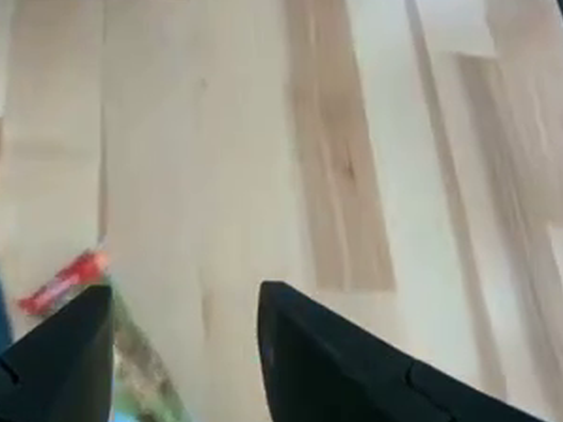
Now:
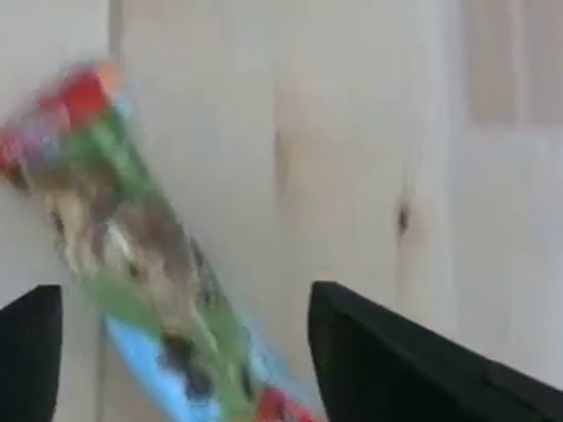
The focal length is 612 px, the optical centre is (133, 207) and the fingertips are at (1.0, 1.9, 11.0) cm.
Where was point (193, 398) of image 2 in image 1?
out of view
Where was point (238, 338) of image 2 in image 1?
[184, 417]
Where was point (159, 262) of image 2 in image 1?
[137, 367]
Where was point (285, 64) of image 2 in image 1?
[206, 250]
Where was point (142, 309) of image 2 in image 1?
[126, 399]
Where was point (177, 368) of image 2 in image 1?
out of view
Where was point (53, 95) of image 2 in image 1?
[67, 268]
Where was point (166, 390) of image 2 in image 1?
out of view
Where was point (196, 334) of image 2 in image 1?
[160, 412]
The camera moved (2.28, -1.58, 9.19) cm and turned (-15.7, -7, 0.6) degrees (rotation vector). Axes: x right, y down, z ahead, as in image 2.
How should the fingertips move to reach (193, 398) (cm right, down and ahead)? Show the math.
Same point in image 1: out of view, so can't triangulate
Depth by eye: about 13.1 cm
Right of the camera = (x - centre x) * depth / focal length = (193 - 133) * 13.1 / 612 = 1.3 cm
Down from the camera = (y - centre y) * depth / focal length = (398 - 207) * 13.1 / 612 = 4.1 cm
From the fingertips = (right, down, depth) - fingertips = (1.3, 4.1, 13.1) - (1.0, 1.9, 11.0) = (0.3, 2.2, 2.1) cm
Between the fingers? no
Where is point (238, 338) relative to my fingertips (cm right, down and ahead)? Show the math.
Same point in image 1: (184, 417)
Lens distortion: small
With the camera's turn undone = (184, 417) rotated by (15.7, 7, -0.6) degrees = (257, 243)
Parallax in y = 243 - 338 = -95 px
Pixels from centre = 243 - 207 = 36 px
Depth = (focal length * move down - pixels from centre * move ahead) / parallax = (612 * (-1.58) - 36 * 9.19) / (-95) = (-966.96 - 330.84) / (-95) = -1297.8 / (-95) = 13.7 cm
Right of the camera = (x - centre x) * depth / focal length = (238 - 133) * 13.7 / 612 = 2.4 cm
Down from the camera = (y - centre y) * depth / focal length = (338 - 207) * 13.7 / 612 = 2.9 cm
From the fingertips = (right, down, depth) - fingertips = (2.4, 2.9, 13.7) - (1.0, 1.9, 11.0) = (1.4, 1.0, 2.7) cm
Between the fingers? no
